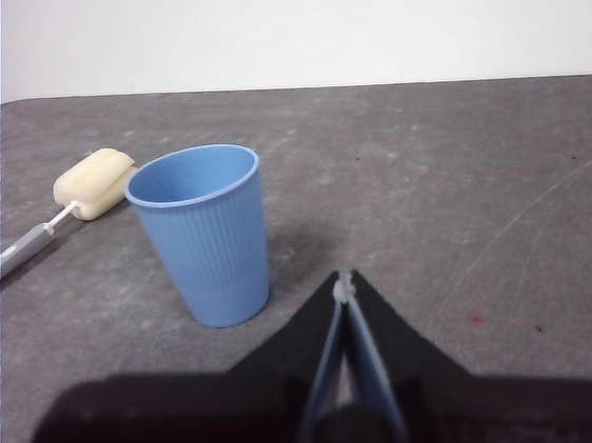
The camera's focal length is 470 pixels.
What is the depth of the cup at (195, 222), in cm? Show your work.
Physical size ≈ 12.1 cm
Endpoints: (189, 147), (204, 324)
Size in the image = √((204 − 189)² + (324 − 147)²) = 178 px
Depth = focal length × physical size ÷ size in the image = 470 × 12.1 ÷ 178 = 31.9 cm
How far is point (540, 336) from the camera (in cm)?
29.0
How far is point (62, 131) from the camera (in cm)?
74.5
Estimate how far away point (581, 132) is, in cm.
53.1
